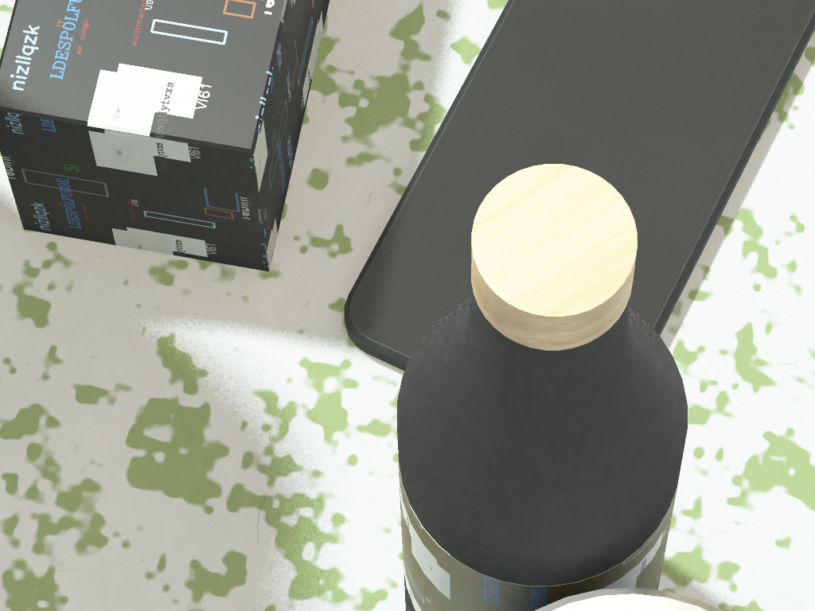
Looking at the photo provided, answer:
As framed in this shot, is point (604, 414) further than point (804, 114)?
No

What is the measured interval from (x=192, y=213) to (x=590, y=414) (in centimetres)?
20.1

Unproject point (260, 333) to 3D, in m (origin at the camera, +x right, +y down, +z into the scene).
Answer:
(-0.037, 0.007, 0.860)

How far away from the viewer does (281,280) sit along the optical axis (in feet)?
2.838

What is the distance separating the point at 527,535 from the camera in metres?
0.689

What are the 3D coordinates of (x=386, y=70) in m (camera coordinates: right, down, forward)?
(-0.005, -0.061, 0.886)

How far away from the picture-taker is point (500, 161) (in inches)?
34.14

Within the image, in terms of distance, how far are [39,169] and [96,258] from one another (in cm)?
4.4

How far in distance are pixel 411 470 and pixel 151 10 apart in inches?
6.46

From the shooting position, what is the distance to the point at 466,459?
0.680 metres

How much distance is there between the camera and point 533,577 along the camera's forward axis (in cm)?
70.9

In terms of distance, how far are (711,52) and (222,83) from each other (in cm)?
14.3

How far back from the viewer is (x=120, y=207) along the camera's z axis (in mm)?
844

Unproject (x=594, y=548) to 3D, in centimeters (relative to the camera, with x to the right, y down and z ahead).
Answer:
(3.8, 5.0, 69.7)

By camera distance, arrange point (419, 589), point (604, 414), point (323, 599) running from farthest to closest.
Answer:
1. point (323, 599)
2. point (419, 589)
3. point (604, 414)

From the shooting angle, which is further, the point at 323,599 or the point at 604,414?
the point at 323,599

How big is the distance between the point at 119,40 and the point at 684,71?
15.5cm

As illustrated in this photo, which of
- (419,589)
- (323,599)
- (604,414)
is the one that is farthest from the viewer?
(323,599)

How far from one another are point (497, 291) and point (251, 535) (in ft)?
0.787

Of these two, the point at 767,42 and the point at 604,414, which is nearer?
the point at 604,414

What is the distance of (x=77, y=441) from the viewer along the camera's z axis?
2.788 ft

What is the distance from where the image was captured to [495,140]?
86.9cm

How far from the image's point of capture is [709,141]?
869 mm
